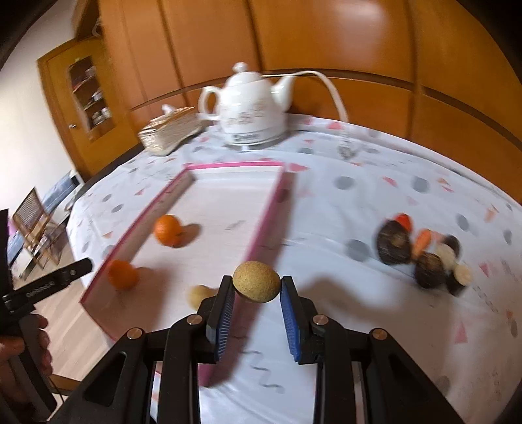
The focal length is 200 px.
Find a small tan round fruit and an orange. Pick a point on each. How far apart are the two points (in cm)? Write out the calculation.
Small tan round fruit: pixel (254, 279), depth ≈ 11.4 cm
Orange: pixel (167, 227), depth ≈ 22.0 cm
Offset in the image plane ≈ 10.8 cm
Depth offset = 22.0 - 11.4 = 10.6 cm
Straight-line distance = √(offset in the image plane² + depth offset²) = √(10.8² + 10.6²) = 15.1 cm
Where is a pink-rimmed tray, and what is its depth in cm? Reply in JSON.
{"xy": [225, 204], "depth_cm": 28.4}
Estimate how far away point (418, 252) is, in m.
0.17
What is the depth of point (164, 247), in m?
0.24
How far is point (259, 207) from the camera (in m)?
0.26
